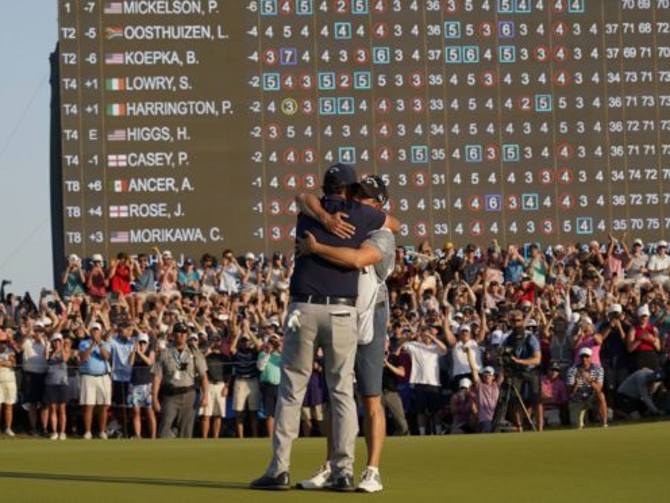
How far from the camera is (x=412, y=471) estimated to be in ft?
40.2

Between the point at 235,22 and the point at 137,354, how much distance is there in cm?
1006

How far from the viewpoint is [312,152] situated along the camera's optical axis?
3227cm

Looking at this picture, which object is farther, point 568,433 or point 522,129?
point 522,129

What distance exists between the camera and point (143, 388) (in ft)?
80.7

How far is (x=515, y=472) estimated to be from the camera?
1200cm

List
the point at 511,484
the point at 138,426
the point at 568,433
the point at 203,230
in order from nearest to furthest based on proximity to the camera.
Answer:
the point at 511,484, the point at 568,433, the point at 138,426, the point at 203,230

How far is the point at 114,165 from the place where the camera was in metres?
32.0

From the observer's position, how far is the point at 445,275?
29134mm

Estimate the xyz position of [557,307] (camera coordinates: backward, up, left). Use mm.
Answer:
(-26954, -991, -3927)

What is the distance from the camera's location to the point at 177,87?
1274 inches

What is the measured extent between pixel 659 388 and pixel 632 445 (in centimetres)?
1066

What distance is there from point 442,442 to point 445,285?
43.4 ft

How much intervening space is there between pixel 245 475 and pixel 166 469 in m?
0.88

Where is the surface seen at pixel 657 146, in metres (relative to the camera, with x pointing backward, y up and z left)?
(-32.77, 2.25, -6.93)

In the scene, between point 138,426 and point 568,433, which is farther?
point 138,426

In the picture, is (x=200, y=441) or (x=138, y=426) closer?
(x=200, y=441)

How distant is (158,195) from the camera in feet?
105

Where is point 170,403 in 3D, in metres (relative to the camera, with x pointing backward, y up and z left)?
(-23.67, -2.35, 2.53)

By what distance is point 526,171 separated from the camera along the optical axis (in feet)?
107

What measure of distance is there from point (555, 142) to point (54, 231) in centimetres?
1120

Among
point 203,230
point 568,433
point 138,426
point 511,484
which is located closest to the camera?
point 511,484

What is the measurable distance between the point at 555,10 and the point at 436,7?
2575mm
